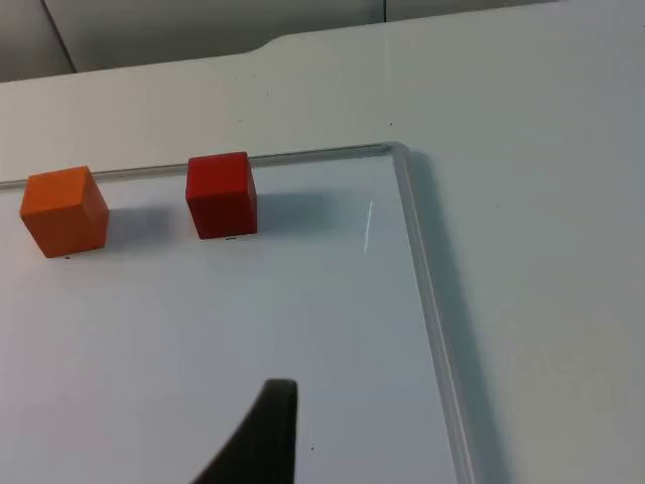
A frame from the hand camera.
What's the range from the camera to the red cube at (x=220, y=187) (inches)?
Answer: Its depth is about 18.9 in.
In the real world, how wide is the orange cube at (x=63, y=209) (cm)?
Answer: I'd put it at 6.9 cm.
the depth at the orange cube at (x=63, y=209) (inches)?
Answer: 19.0 in from the camera.
